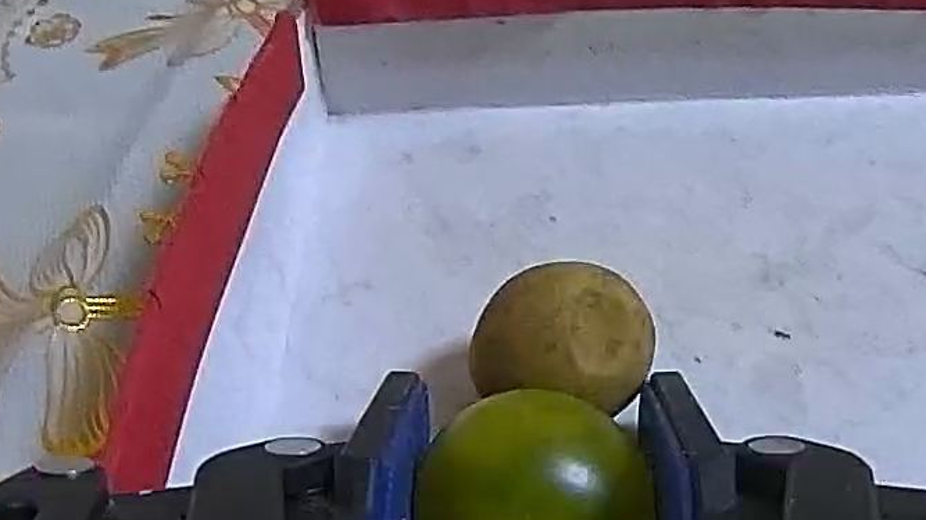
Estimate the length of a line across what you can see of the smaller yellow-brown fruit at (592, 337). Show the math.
True size: about 2.9 cm
Opposite edges: (477, 321), (656, 346)
Apparent size = sqrt((656 - 477)^2 + (346 - 321)^2) = 181 px
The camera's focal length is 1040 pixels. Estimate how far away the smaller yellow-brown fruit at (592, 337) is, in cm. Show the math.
Depth = focal length * true size / apparent size = 1040 * 2.9 / 181 = 16.7 cm
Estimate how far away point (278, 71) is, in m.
0.212
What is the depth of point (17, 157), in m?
0.240
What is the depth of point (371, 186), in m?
0.225
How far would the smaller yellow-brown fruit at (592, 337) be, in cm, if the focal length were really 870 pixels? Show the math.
Depth = focal length * true size / apparent size = 870 * 2.9 / 181 = 13.9 cm
